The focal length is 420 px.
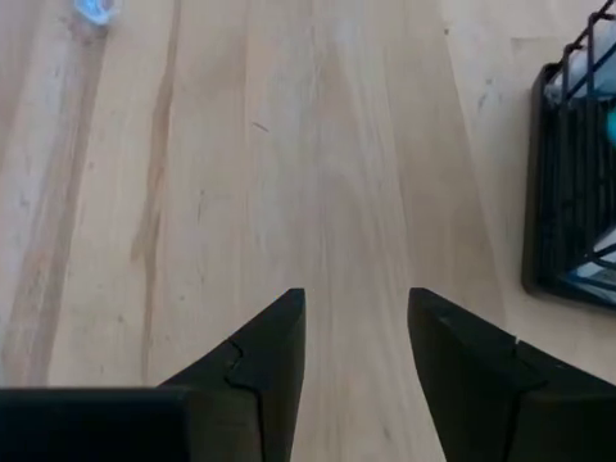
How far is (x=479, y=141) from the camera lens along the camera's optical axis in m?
0.259

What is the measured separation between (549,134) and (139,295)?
251 millimetres

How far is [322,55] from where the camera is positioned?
0.280 meters

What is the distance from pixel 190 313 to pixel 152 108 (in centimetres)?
13.3

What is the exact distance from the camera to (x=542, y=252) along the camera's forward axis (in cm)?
21.8

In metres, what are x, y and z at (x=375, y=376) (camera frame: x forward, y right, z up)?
(0.206, 0.034, -0.073)

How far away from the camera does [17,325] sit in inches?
8.27

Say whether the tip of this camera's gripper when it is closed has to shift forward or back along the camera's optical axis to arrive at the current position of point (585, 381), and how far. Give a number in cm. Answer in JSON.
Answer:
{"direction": "back", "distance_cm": 5.0}

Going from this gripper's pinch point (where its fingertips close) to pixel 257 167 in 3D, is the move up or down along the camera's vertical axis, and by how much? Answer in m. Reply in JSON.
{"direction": "up", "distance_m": 0.057}

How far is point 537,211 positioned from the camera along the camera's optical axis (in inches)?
9.08

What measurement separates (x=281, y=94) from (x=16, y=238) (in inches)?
6.87

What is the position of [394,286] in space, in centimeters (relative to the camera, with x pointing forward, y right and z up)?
(22.3, 4.7, -3.0)

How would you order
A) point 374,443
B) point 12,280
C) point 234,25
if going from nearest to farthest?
point 374,443 < point 12,280 < point 234,25

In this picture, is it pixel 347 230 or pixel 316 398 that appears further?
pixel 347 230

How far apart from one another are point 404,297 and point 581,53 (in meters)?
0.170

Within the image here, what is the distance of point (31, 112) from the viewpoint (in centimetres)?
25.7

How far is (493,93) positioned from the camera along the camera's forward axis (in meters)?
0.273

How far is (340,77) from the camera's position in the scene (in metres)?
0.273

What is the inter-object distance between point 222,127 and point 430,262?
0.486 feet

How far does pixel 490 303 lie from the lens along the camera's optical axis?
221 mm

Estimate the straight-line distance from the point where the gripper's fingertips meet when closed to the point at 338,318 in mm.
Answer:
110

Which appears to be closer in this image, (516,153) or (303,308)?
(303,308)

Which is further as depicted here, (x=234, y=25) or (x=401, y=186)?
(x=234, y=25)

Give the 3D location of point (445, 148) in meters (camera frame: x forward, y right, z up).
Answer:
(0.256, 0.086, 0.052)

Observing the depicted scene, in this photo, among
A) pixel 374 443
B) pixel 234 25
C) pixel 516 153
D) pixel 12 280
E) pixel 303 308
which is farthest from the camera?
pixel 234 25

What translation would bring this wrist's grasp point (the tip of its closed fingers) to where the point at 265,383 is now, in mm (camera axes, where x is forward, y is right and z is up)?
(-48, -19, -3)

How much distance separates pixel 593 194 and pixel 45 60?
33.5cm
